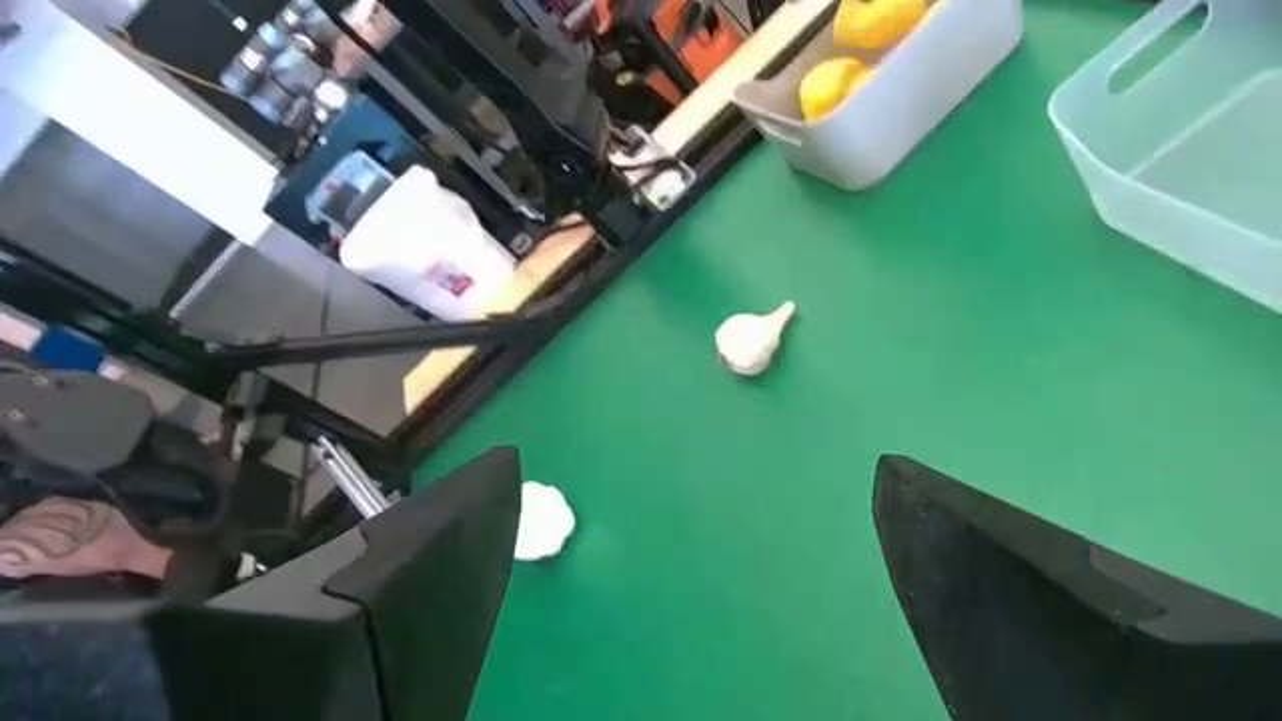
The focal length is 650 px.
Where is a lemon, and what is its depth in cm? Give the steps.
Location: (834, 79)
Edge pixels: (801, 108), (855, 60)
Size in the image = √((855 - 801)² + (108 - 60)²) = 72 px
Physical size ≈ 5.7 cm
Distance from the camera = focal length · physical size / size in the image = 650 · 5.7 / 72 = 51.5 cm
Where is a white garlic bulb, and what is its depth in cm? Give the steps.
Location: (750, 333)
Edge pixels: (752, 315), (764, 367)
Size in the image = √((764 - 752)² + (367 - 315)²) = 53 px
Physical size ≈ 3.9 cm
Distance from the camera = focal length · physical size / size in the image = 650 · 3.9 / 53 = 47.8 cm
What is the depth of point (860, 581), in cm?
34.8
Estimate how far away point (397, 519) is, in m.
0.076
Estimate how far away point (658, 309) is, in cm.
58.9
